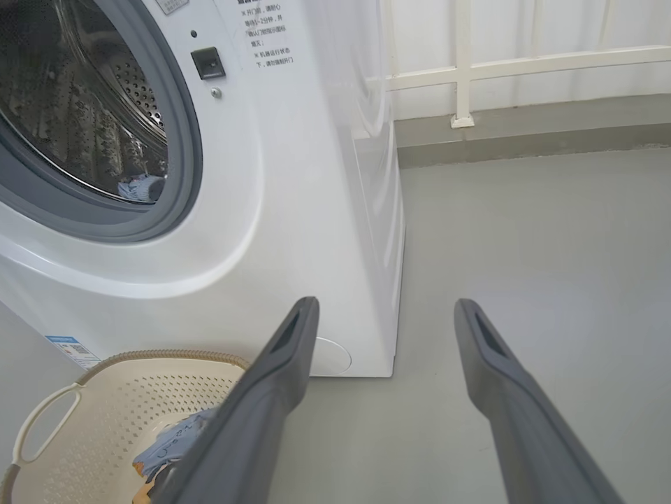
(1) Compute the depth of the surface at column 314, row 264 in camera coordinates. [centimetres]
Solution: about 38.2cm
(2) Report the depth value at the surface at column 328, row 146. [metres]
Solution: about 0.290m
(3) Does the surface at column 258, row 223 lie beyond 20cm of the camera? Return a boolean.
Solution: true
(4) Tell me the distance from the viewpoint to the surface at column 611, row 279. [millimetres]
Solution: about 557mm
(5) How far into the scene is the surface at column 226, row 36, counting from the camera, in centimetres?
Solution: about 26.4cm
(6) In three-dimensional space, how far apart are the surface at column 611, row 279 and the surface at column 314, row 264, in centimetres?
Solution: about 54.9cm
